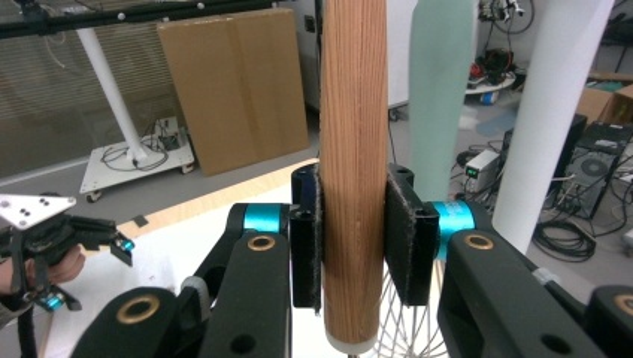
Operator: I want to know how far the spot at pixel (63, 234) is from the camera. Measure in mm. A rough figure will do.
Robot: approximately 425 mm
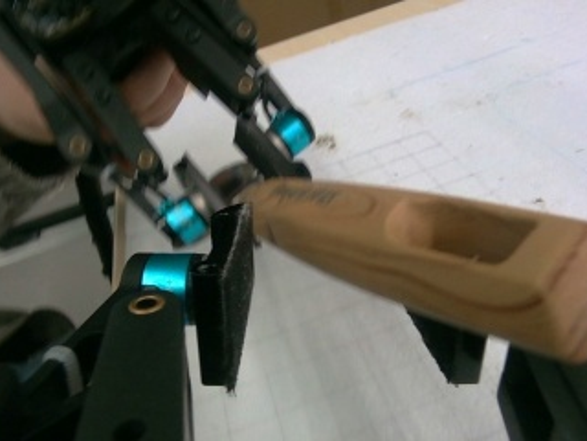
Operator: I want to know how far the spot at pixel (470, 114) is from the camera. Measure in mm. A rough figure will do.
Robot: approximately 312 mm
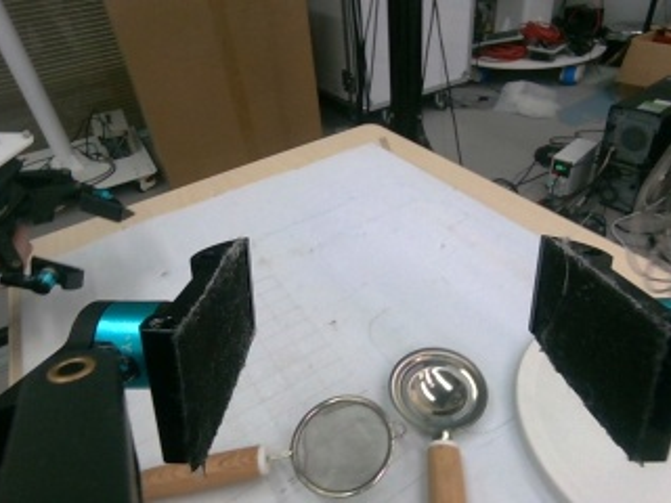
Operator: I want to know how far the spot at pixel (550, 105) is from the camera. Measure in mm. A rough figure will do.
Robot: approximately 2344 mm
